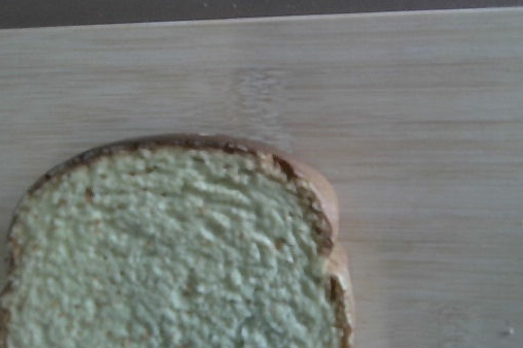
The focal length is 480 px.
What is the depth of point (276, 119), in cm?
15.7
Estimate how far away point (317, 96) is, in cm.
15.6
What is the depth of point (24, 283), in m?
0.147
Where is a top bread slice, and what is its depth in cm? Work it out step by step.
Location: (178, 281)
Edges: (8, 272), (347, 272)
Span in the image = 347 - 8 = 339 px
Real span ≈ 10.4 cm
Distance from the camera = focal length · real span / span in the image = 480 · 10.4 / 339 = 14.7 cm
